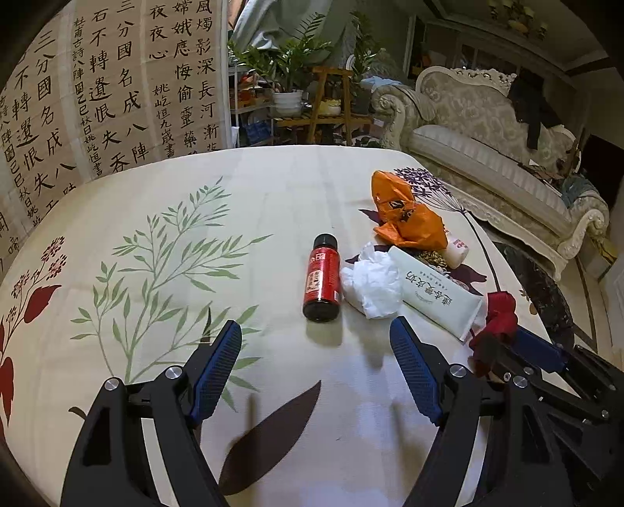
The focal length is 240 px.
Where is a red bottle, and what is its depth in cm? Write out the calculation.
Position in the image: (323, 279)
Endpoints: (306, 277), (340, 279)
Span in pixels = sqrt((340 - 306)^2 + (279 - 277)^2) = 34 px
Real span: about 2.3 cm
Depth = focal length * real span / span in pixels = 240 * 2.3 / 34 = 16.2 cm
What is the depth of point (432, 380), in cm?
7.0
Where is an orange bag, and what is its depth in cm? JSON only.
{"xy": [410, 218], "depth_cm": 18.5}
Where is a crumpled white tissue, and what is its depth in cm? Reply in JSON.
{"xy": [371, 284], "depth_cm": 14.0}
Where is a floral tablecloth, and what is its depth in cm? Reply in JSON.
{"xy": [233, 203], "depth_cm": 25.1}
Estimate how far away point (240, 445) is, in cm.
9.8
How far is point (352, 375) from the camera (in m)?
0.133
